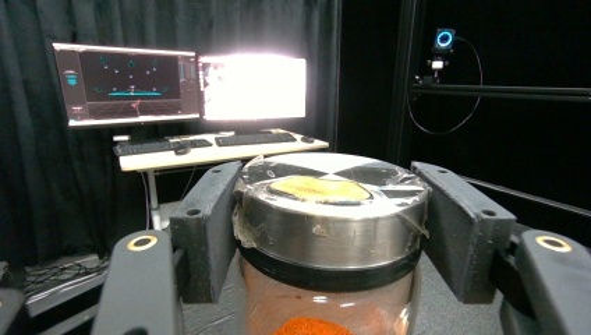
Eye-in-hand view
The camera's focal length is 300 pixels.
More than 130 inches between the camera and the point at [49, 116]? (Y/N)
N
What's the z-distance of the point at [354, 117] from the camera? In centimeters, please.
152
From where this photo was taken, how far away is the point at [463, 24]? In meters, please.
1.24
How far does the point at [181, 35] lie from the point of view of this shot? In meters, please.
1.91
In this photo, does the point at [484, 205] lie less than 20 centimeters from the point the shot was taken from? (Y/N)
Y
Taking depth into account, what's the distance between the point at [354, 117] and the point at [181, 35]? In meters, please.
1.24
